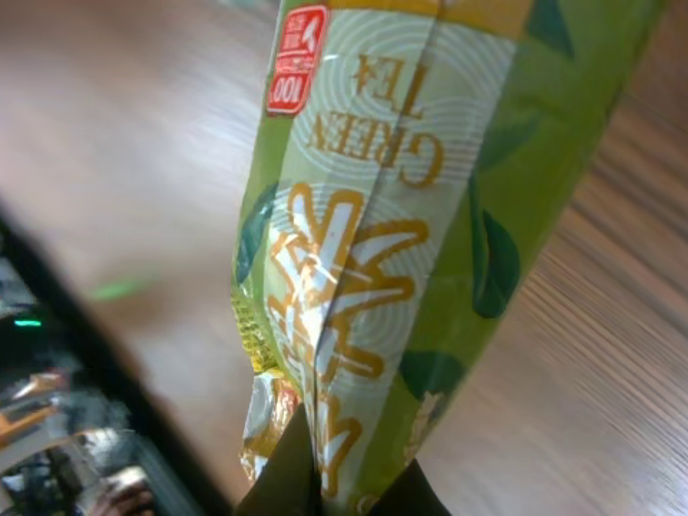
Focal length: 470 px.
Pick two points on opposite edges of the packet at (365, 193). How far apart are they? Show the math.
True size ≈ 5.4 cm
Edges: (257, 142), (526, 271)
Apparent size = sqrt((526 - 257)^2 + (271 - 142)^2) = 298 px
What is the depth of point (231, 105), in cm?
22.6
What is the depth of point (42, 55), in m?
0.335
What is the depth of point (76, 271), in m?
0.414
